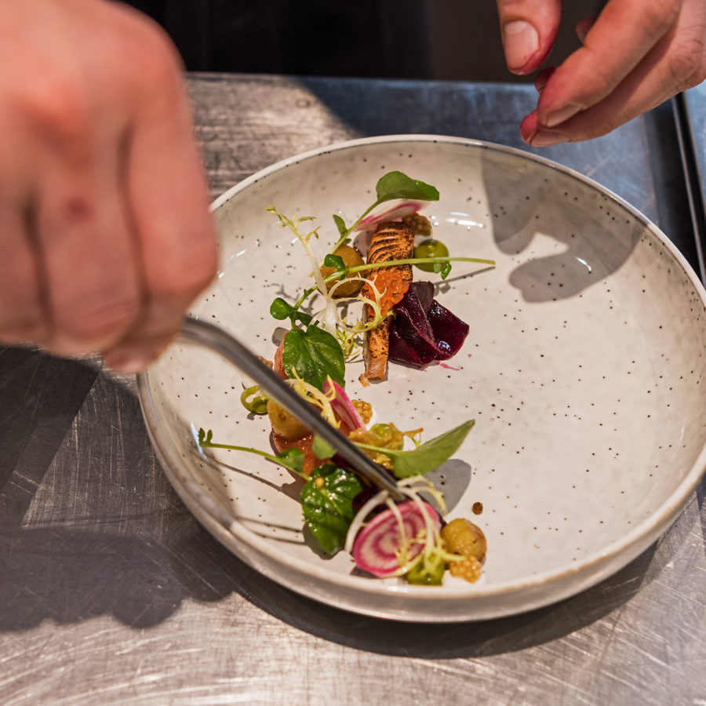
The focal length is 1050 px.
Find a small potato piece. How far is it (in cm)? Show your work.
Pixel: (348, 262)
Opposite edges: (342, 296), (348, 245)
Size in the image = √((348 − 342)² + (296 − 245)²) = 51 px
Physical size ≈ 2.5 cm
Distance from the camera = focal length × physical size ÷ size in the image = 1050 × 2.5 ÷ 51 = 51.5 cm
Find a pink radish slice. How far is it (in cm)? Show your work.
Pixel: (390, 538)
Opposite edges: (358, 565), (430, 505)
Size in the image = √((430 − 358)² + (565 − 505)²) = 94 px
Physical size ≈ 3.6 cm
Distance from the camera = focal length × physical size ÷ size in the image = 1050 × 3.6 ÷ 94 = 40.2 cm
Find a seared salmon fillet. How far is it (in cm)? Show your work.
Pixel: (388, 289)
Opposite edges: (365, 384), (396, 221)
Size in the image = √((396 − 365)² + (384 − 221)²) = 166 px
Physical size ≈ 7.9 cm
Distance from the camera = focal length × physical size ÷ size in the image = 1050 × 7.9 ÷ 166 = 50.0 cm
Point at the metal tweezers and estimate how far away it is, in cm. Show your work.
Pixel: (285, 398)
Opposite edges: (187, 318), (401, 493)
Size in the image = √((401 − 187)² + (493 − 318)²) = 276 px
Physical size ≈ 9.7 cm
Distance from the camera = focal length × physical size ÷ size in the image = 1050 × 9.7 ÷ 276 = 36.9 cm
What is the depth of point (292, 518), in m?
0.43
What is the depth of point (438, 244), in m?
0.53
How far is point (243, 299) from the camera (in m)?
0.50
